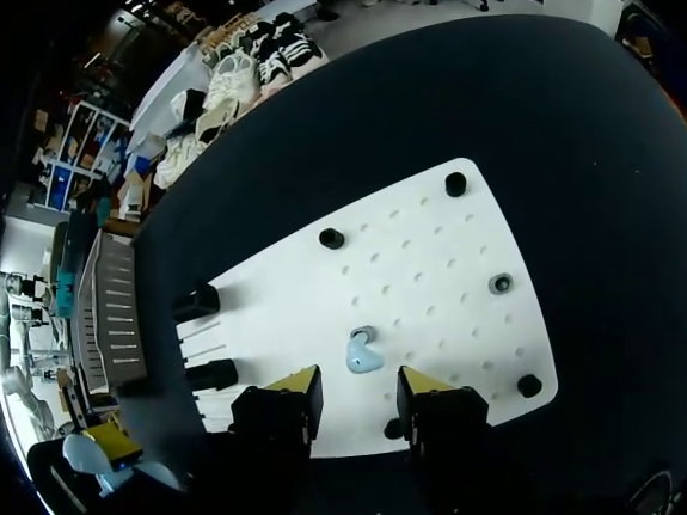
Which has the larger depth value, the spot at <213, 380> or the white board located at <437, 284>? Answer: spot at <213, 380>
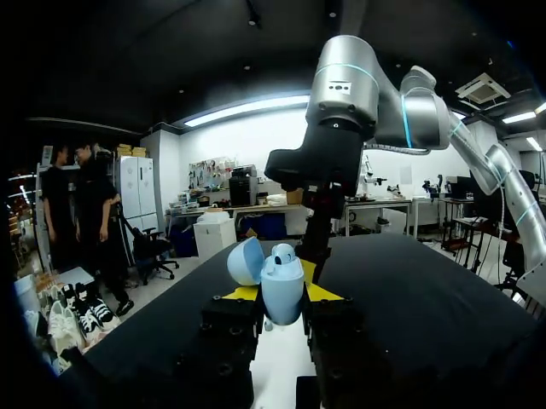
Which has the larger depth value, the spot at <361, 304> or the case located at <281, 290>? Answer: spot at <361, 304>
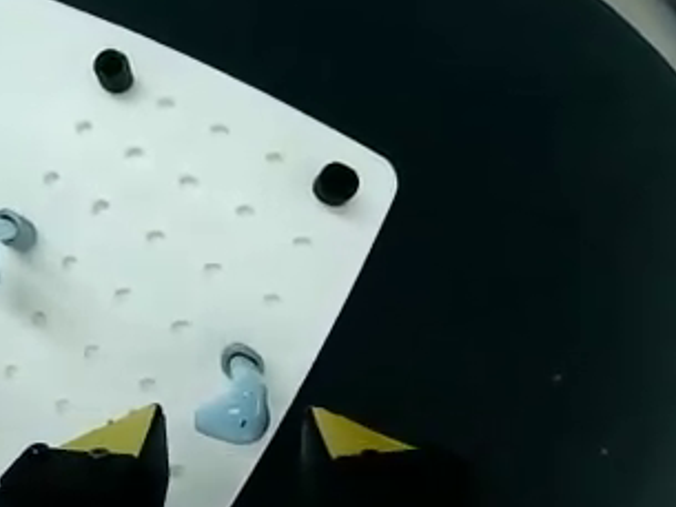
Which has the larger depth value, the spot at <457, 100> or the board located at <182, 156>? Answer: spot at <457, 100>
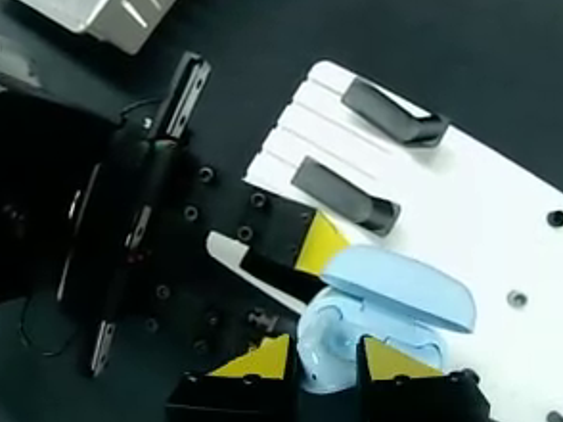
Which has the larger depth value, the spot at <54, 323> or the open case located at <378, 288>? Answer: spot at <54, 323>
